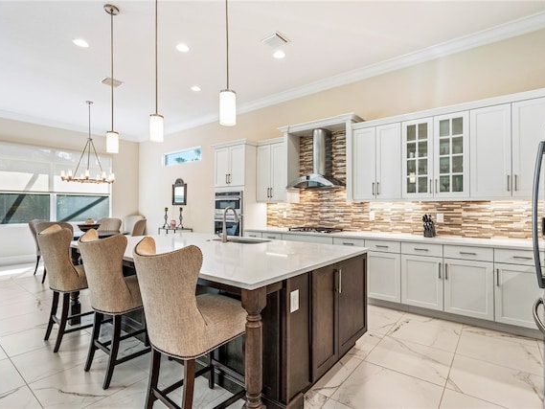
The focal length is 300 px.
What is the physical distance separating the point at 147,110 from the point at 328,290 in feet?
18.1

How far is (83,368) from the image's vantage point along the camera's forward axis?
92.3 inches

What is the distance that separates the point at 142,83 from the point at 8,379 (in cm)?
413

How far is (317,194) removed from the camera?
4.79 metres

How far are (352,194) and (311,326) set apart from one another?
2457 mm

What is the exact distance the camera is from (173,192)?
727 centimetres

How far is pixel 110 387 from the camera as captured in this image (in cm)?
208

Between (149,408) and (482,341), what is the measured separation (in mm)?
2833

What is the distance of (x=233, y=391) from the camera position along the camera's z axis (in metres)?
2.00

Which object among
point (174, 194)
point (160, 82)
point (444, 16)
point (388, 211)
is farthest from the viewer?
point (174, 194)

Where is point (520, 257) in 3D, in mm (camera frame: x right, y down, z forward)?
(2325, 493, 2743)

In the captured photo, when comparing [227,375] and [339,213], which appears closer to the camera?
[227,375]

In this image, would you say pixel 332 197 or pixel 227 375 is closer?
pixel 227 375

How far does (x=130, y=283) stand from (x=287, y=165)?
297 centimetres

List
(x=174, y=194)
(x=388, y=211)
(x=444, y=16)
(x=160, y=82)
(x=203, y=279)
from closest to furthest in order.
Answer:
1. (x=203, y=279)
2. (x=444, y=16)
3. (x=388, y=211)
4. (x=160, y=82)
5. (x=174, y=194)

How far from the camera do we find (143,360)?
2.47 metres

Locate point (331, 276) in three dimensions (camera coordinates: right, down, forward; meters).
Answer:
(0.43, 0.52, 2.14)

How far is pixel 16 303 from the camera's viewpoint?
3.91 meters

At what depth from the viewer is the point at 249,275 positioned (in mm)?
1612

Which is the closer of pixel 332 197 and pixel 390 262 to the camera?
pixel 390 262

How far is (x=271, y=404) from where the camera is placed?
5.79 ft

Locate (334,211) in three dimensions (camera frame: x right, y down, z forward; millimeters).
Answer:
(966, 103, 4585)

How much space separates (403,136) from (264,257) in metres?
2.54
